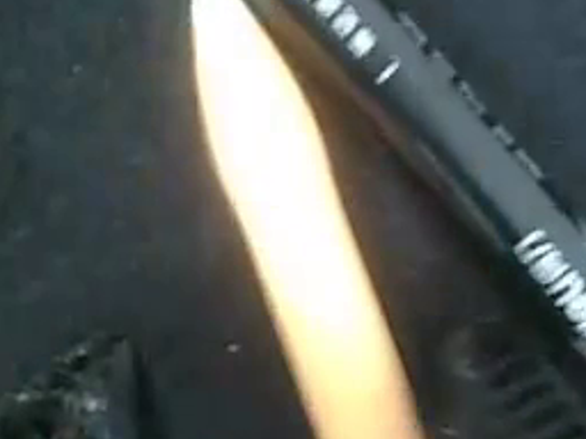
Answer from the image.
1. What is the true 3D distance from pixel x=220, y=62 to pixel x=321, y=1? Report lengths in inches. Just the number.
0.5
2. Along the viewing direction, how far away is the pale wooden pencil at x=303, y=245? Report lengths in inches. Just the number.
4.4
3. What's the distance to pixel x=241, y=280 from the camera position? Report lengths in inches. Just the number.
4.7
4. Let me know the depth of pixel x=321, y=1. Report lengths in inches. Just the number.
4.1
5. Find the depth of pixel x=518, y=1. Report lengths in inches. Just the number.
4.5
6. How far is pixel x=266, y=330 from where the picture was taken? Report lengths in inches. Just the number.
4.8
